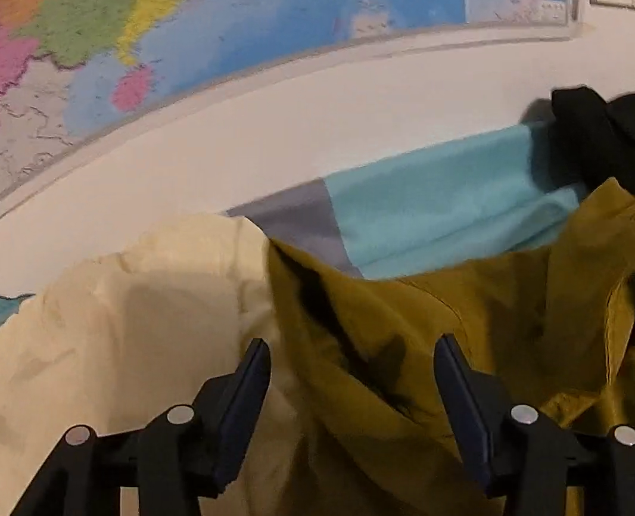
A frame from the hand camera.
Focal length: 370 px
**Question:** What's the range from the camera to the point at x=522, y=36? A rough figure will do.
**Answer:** 27 centimeters

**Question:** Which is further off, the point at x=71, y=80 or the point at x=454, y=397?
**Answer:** the point at x=71, y=80

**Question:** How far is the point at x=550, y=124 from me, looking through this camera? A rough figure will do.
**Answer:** 33 centimeters

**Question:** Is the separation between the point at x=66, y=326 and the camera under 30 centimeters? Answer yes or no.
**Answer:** yes

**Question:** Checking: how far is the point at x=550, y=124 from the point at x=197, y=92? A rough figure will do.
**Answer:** 36 centimeters

